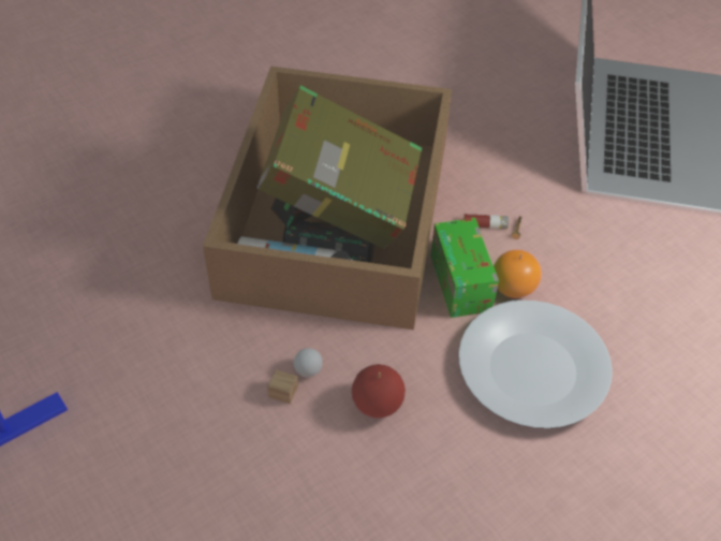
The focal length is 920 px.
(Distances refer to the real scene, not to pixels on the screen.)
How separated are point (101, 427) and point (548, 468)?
0.588m

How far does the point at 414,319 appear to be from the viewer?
1307 millimetres

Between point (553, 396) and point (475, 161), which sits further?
point (475, 161)

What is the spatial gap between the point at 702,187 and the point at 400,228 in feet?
1.846

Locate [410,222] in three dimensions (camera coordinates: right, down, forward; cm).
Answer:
(7.9, -7.6, 145.7)

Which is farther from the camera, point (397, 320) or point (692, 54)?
point (692, 54)

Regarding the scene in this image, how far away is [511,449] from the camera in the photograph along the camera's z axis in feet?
3.961

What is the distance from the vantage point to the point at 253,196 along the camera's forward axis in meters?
1.473

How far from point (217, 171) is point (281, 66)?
0.294 meters

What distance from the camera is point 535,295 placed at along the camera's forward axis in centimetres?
137.2

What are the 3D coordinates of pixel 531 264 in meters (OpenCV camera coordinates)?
(0.247, -0.009, 1.328)

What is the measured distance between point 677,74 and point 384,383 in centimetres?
90.5

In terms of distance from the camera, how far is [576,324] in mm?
1315

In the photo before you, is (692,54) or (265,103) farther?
(692,54)

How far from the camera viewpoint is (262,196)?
148.7 centimetres

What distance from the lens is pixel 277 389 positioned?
4.022 ft

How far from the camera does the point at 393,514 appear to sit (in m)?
1.146
